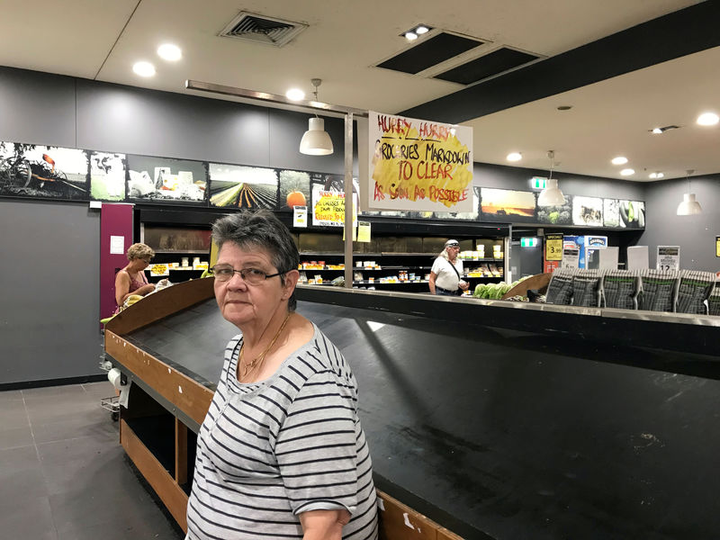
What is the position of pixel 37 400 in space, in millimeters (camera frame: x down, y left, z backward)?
(1398, 3467, -5910)

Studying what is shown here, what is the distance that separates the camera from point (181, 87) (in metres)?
7.18

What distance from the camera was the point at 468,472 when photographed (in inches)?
53.2

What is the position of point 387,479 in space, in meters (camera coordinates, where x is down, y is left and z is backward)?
(0.54, -0.07, -1.41)

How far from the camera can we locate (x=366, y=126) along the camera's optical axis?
305cm

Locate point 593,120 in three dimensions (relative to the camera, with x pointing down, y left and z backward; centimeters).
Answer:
(-200, -312, -736)

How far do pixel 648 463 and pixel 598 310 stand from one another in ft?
1.62

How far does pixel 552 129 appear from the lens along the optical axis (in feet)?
25.9

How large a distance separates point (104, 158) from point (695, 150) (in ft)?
30.9

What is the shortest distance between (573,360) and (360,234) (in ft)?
11.5

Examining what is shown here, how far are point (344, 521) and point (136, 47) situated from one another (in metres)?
5.88

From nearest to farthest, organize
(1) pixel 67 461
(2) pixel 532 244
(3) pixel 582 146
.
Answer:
(1) pixel 67 461
(3) pixel 582 146
(2) pixel 532 244

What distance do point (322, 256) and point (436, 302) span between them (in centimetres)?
675

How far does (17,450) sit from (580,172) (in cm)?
1134

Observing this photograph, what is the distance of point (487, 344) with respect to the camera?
1825 millimetres

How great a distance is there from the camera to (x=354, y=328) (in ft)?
8.12

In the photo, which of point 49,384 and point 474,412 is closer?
point 474,412

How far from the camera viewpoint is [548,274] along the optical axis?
627 centimetres

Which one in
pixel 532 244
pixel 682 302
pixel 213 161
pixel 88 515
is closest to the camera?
pixel 682 302

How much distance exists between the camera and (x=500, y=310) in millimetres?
1854

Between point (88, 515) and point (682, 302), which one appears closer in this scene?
point (682, 302)

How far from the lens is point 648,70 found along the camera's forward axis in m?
5.30

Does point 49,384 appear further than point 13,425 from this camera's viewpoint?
Yes
